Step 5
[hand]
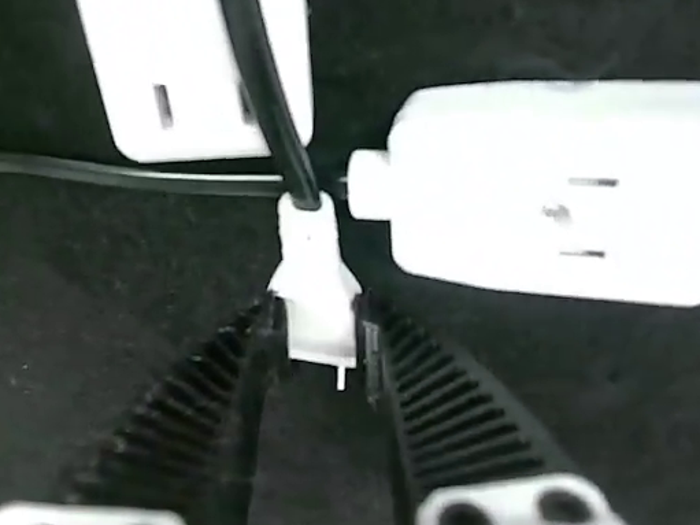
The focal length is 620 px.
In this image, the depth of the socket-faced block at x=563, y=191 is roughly 87 millimeters.
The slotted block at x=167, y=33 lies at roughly 88 millimeters from the camera.
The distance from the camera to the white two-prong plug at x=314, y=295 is 117 millimeters.
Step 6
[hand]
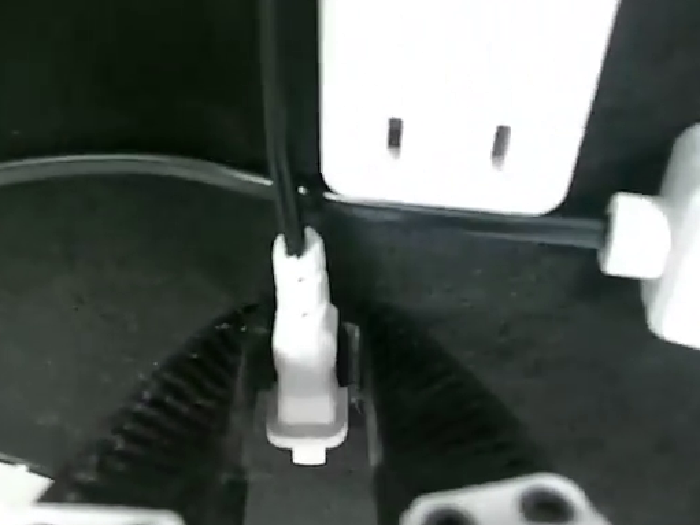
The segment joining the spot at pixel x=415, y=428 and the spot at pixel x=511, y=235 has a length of 33 millimeters.
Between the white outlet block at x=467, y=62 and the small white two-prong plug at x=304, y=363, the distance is 62 millimeters.
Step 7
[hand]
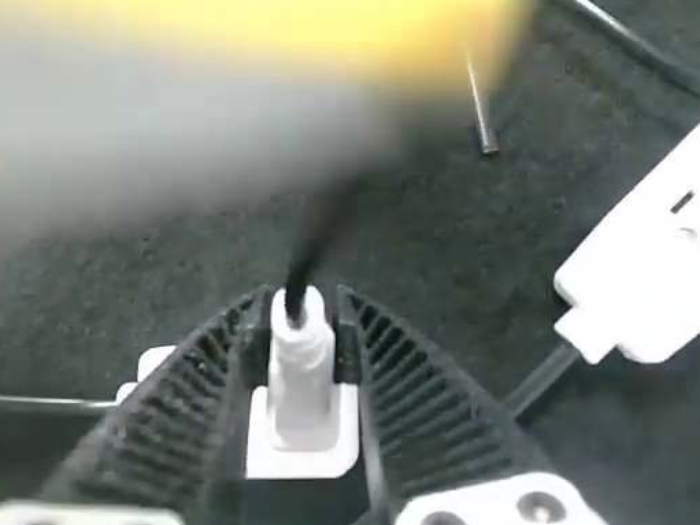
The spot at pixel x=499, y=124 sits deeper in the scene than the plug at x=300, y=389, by 32 millimeters.
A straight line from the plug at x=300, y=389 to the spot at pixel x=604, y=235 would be 79 millimeters long.
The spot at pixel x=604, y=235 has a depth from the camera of 143 millimeters.
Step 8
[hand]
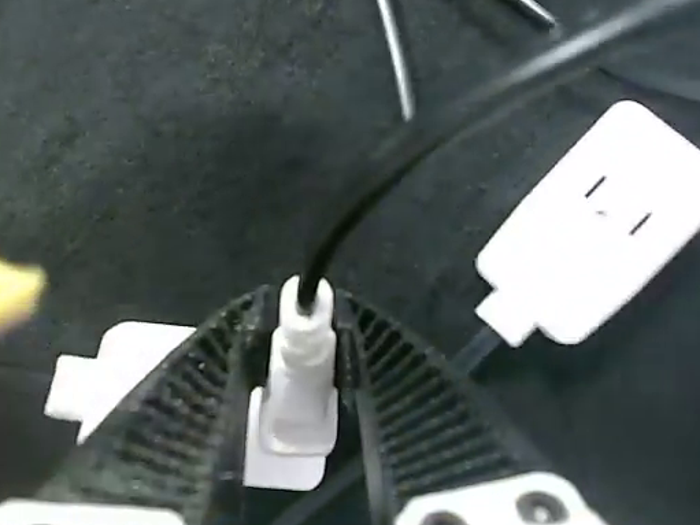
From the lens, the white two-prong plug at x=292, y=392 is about 123 millimeters away.
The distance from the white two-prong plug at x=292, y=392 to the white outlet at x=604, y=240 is 78 millimeters.
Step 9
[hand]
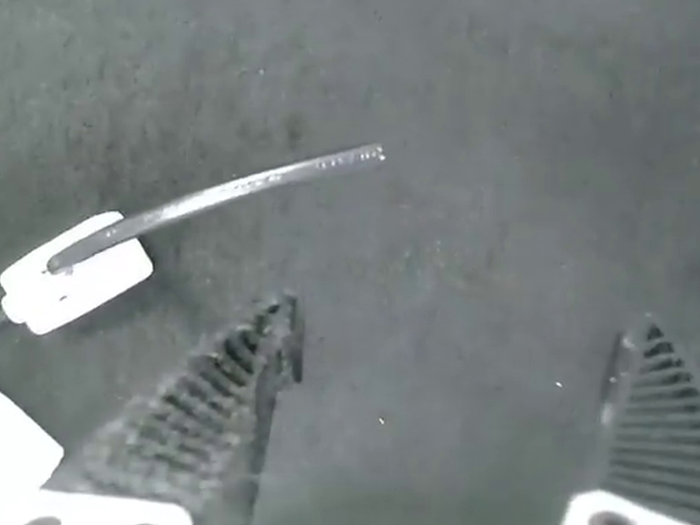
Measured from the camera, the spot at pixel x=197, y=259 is 259 millimeters away.
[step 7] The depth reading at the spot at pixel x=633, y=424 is 137 millimeters.
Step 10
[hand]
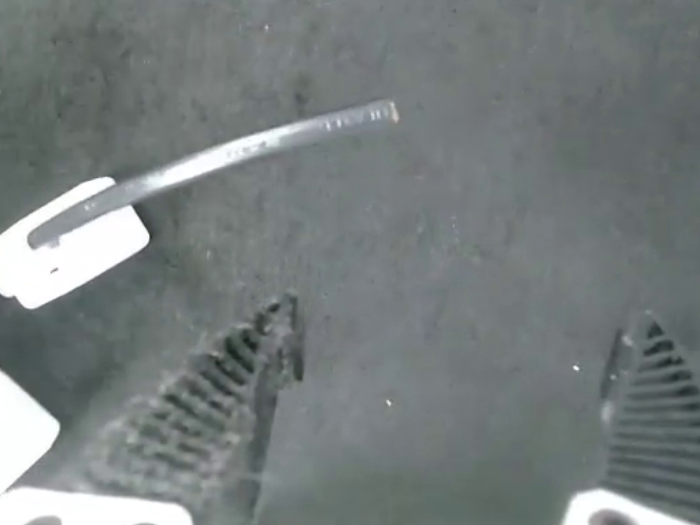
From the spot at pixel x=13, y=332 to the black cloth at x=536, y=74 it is 229 millimeters.
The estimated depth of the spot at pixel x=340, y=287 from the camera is 249 millimeters.
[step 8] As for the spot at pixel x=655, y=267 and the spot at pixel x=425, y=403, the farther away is the spot at pixel x=655, y=267.
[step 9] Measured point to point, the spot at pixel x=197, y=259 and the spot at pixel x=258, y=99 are 71 millimeters apart.
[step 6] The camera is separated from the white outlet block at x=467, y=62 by 78 millimeters.
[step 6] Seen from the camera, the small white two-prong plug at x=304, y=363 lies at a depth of 114 millimeters.
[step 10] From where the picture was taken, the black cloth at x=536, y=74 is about 235 millimeters away.
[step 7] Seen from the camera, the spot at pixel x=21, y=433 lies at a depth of 164 millimeters.
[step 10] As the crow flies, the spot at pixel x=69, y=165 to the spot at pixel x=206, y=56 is 67 millimeters.
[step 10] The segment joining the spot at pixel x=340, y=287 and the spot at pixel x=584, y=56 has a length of 131 millimeters.
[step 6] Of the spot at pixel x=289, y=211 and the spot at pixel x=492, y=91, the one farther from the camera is the spot at pixel x=289, y=211.
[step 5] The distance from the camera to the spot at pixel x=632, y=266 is 91 millimeters.
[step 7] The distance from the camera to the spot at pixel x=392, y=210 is 157 millimeters.
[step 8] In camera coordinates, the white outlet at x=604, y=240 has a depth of 140 millimeters.
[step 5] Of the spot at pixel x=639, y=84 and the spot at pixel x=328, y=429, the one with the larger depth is the spot at pixel x=328, y=429.
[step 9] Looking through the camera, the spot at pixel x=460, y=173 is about 257 millimeters away.
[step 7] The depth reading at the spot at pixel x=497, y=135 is 155 millimeters.
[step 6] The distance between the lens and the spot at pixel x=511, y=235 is 97 millimeters.
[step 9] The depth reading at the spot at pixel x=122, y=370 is 264 millimeters.
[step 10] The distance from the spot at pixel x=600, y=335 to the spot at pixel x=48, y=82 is 238 millimeters.
